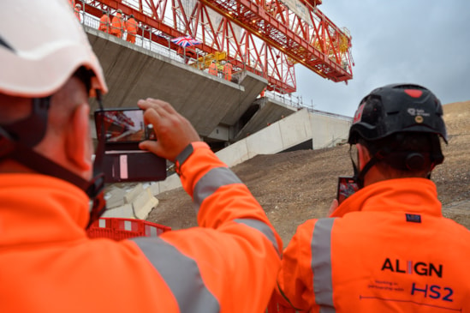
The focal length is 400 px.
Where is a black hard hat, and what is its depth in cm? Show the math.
Position in the image: (397, 113)
Opposite edges: (353, 120), (442, 107)
Size in pixels = sqrt((442 - 353)^2 + (120 - 107)^2) = 90 px
Physical size ≈ 22.0 cm
Distance from the camera = focal length * physical size / size in pixels = 400 * 22.0 / 90 = 97.8 cm
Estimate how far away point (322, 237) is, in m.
0.875
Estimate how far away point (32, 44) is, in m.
0.488
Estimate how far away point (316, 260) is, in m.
0.865
